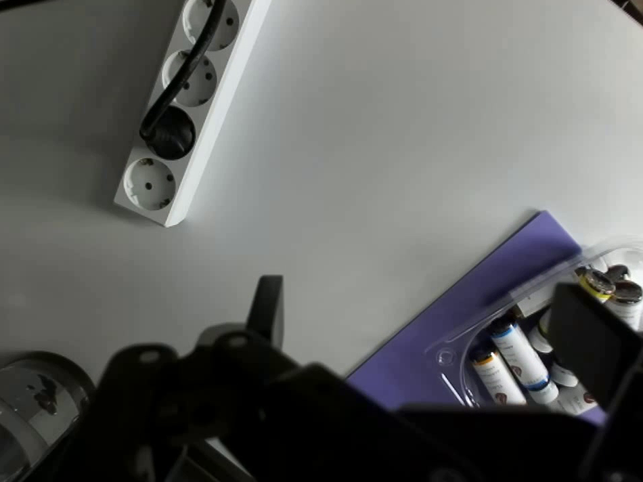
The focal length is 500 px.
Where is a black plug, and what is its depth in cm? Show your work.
Position in the image: (171, 133)
Endpoints: (157, 155), (190, 116)
Size in the image = sqrt((190 - 157)**2 + (155 - 116)**2) = 51 px
Actual size ~ 3.8 cm
Distance from the camera = focal length * actual size / size in the image = 500 * 3.8 / 51 = 37.3 cm
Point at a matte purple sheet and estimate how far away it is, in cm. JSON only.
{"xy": [405, 374], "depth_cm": 43.4}
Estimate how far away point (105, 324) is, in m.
0.446
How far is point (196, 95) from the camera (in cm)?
36.6
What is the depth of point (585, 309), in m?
0.139
